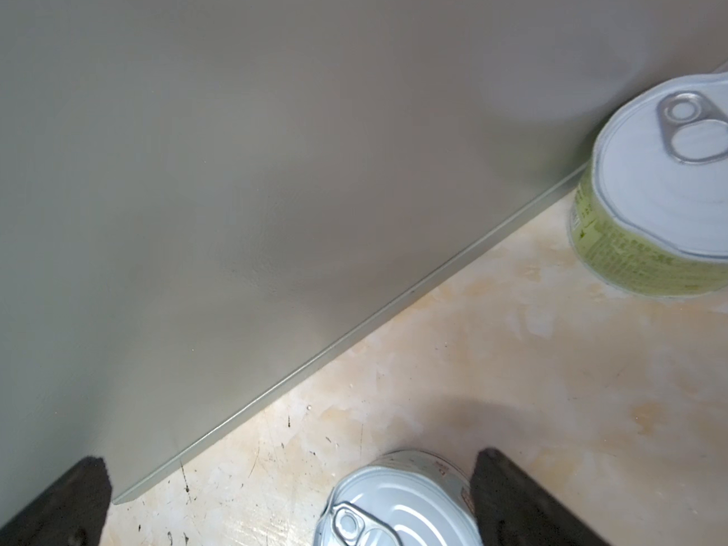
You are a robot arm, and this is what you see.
How far does the camera sit from the spot at pixel (145, 213)? A rough figure will do. Say it as you would aloud.
Ninety-six millimetres.
Camera-wise, the spot at pixel (153, 196) or the spot at pixel (96, 452), which is closer?
The spot at pixel (153, 196).
Compute the depth of the green-label can seen at (698, 182) in camera coordinates. A rough figure will do. Say it as you would aloud.
One hundred seventy-three millimetres.
Of the silver-lidded can seen at (401, 537) and the spot at pixel (570, 279), which is a longer way from the camera?
The spot at pixel (570, 279).
between the spot at pixel (227, 300) and the spot at pixel (163, 205) which is further from camera
The spot at pixel (227, 300).
